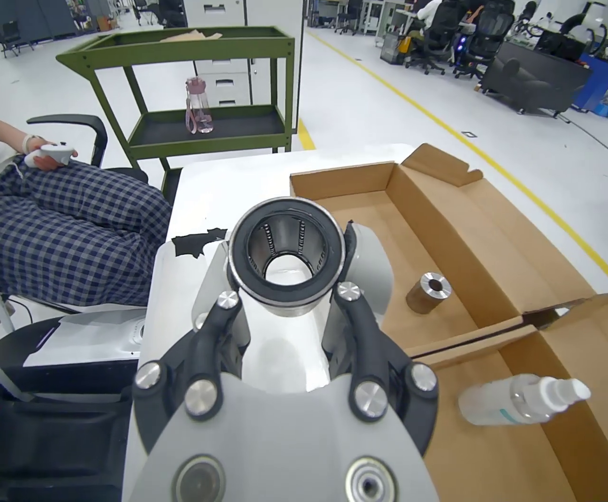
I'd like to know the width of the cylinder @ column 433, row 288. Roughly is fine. 4 cm wide.
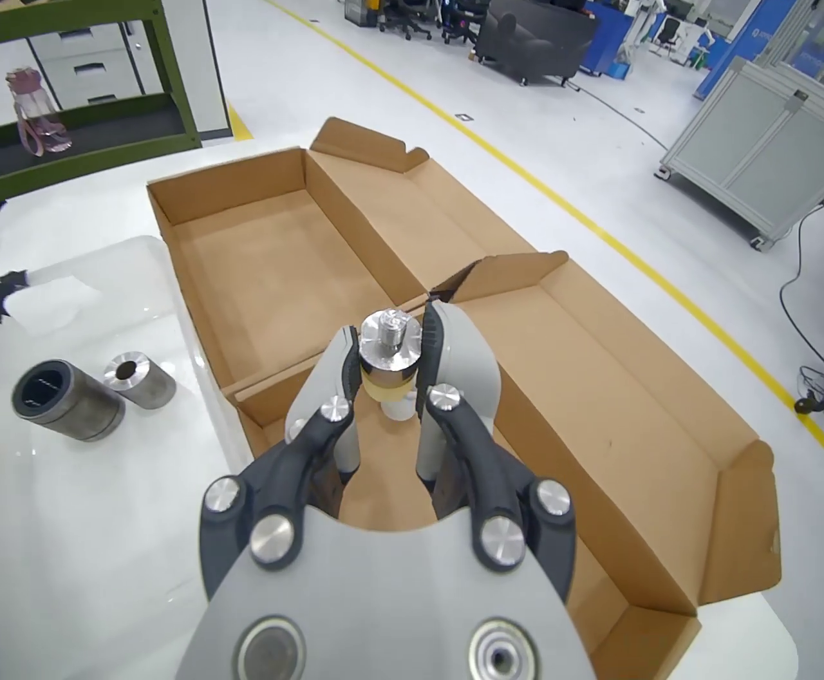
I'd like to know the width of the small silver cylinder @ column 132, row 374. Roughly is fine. 4 cm wide.
